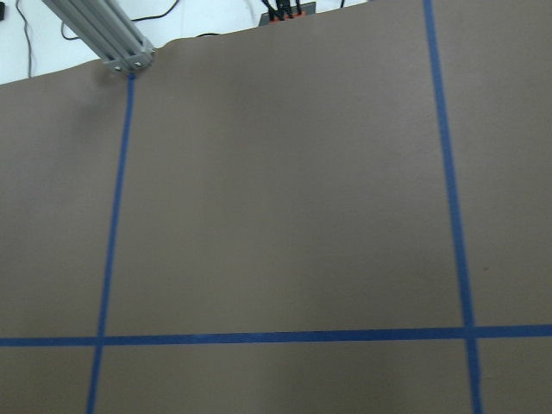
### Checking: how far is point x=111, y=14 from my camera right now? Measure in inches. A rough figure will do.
Estimated at 19 inches.

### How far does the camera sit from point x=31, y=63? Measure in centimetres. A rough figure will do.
That's 81 centimetres.

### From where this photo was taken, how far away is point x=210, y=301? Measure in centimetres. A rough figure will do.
Point x=210, y=301 sits about 44 centimetres away.

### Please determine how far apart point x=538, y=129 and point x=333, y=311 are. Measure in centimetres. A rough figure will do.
That's roughly 28 centimetres.

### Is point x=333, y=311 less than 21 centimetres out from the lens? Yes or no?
no

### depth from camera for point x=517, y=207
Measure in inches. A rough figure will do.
15 inches.

